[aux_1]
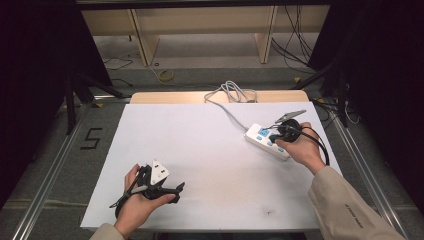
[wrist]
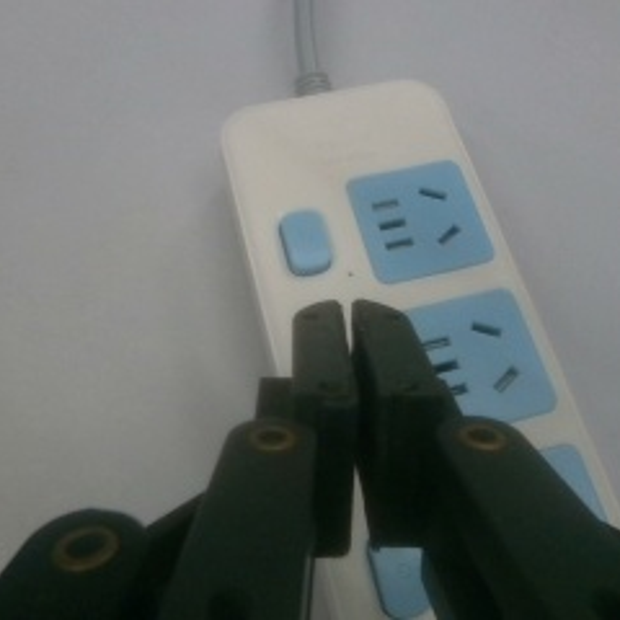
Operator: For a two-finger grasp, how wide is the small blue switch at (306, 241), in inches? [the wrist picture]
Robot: 0.4 inches
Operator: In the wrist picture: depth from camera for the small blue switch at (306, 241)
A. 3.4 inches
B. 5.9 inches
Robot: B
